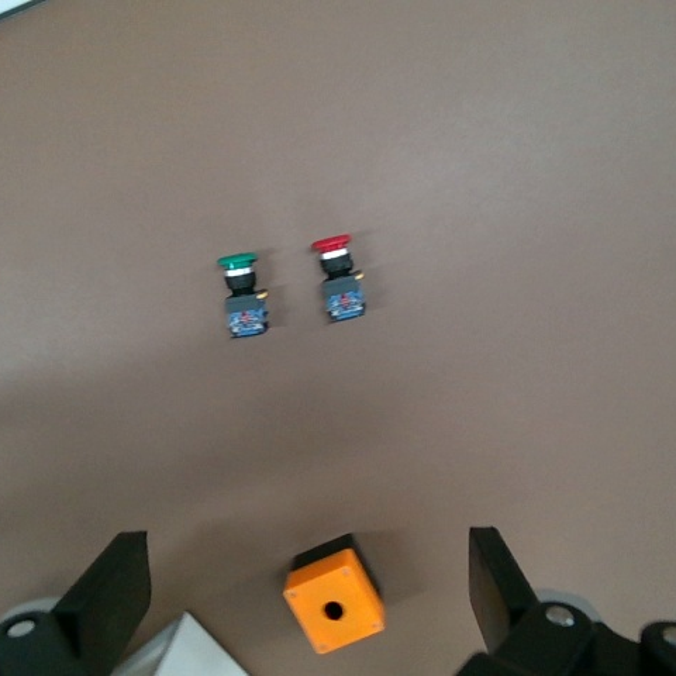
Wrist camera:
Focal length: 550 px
The gap between the jaw tips and the orange box seen at (331,592) is about 414 millimeters.
